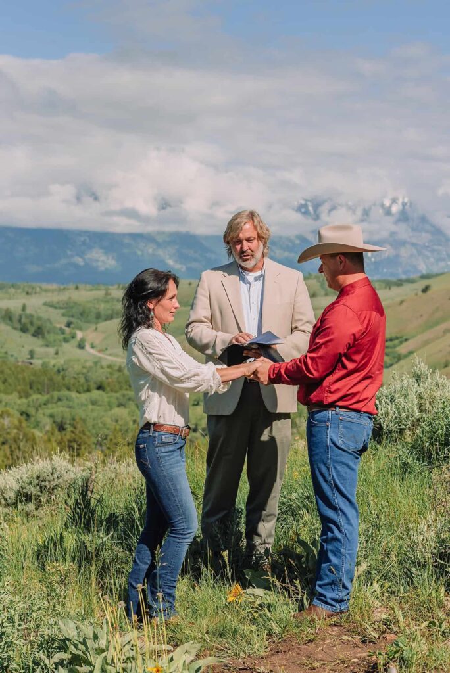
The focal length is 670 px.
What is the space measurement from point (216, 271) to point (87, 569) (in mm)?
2422

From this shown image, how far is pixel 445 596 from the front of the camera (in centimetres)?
403

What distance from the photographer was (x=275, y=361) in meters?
4.41

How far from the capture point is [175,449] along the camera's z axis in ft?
13.2

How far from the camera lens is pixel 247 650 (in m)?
3.61

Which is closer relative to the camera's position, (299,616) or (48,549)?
(299,616)

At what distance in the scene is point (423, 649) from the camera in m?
3.31

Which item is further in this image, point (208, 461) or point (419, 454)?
point (419, 454)

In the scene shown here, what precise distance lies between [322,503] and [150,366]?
1.26m

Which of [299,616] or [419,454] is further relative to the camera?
[419,454]

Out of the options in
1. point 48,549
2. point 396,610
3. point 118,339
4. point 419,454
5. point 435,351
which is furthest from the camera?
point 435,351

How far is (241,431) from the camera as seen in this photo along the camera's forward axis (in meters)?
4.91

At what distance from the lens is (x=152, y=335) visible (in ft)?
13.0

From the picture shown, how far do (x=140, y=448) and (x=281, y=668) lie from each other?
4.64ft

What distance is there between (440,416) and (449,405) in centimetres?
26

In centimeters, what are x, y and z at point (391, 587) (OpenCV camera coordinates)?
(102, 155, 415)

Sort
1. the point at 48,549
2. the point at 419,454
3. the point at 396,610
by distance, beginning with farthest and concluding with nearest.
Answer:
the point at 419,454
the point at 48,549
the point at 396,610

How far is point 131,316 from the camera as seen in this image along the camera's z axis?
4.10 meters

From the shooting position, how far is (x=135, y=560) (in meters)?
4.21

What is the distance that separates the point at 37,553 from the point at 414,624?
305 centimetres

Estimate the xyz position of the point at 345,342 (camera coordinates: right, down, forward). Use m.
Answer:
(0.66, 0.03, 3.73)

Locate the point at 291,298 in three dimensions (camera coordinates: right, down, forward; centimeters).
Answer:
(50, -28, 507)

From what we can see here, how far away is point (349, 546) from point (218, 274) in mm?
2264
